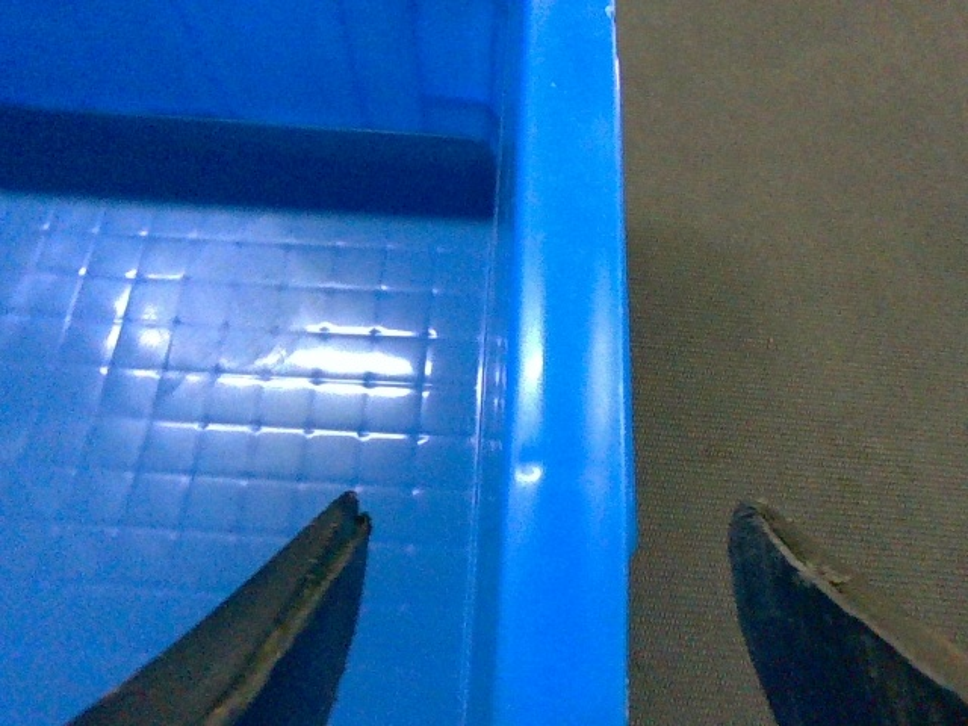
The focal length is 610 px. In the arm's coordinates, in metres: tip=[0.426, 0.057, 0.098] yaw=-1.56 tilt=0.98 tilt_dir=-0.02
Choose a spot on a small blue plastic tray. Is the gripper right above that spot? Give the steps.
Small blue plastic tray: at (313, 250)
Going straight down, the gripper lands at: (548, 510)
Gap right in the image ≈ -0.085 m
Gap up in the image ≈ 0.140 m
Image right, in the arm's axes = (cos(yaw), sin(yaw)) = (cos(-1.56), sin(-1.56)) = (0.011, -1.000)
Image up, in the arm's axes = (-sin(yaw), cos(yaw)) = (1.000, 0.011)
Move = gap right × image right + gap up × image up = -0.085 × (0.011, -1.000) + 0.140 × (1.000, 0.011) = (0.139, 0.087) m
Goal = tip + move = (0.426, 0.057) + (0.139, 0.087) = (0.565, 0.144) m
Length of the move = √(0.139² + 0.087²) = 0.164 m
Lined up (within 0.02 m)? 0.164 ≥ 0.02, so no
